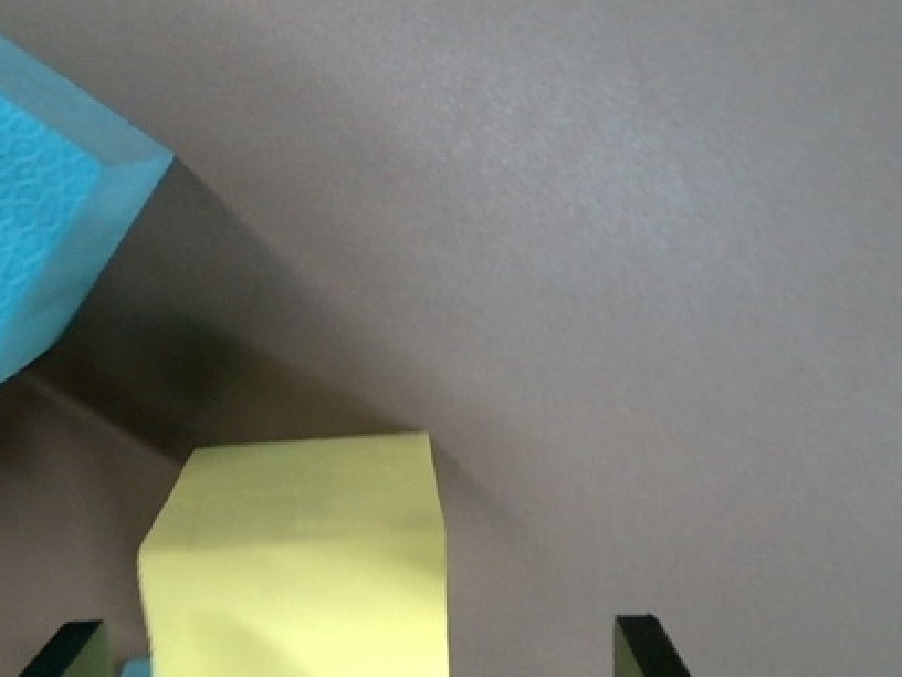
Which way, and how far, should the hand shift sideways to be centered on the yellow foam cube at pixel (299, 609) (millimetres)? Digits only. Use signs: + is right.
-13

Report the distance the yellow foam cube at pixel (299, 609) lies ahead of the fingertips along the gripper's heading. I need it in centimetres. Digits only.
0.8

